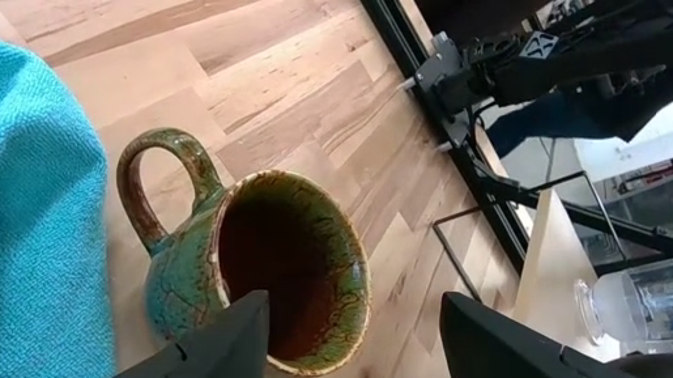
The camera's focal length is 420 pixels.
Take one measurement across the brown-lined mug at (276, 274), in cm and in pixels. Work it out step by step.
Actual size ≈ 14.1 cm
Edges: (129, 218), (369, 310)
Size in pixels = √((369 - 129)² + (310 - 218)²) = 257 px
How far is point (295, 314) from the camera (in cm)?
25.9
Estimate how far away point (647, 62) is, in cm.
43.3
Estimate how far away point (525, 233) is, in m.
0.716
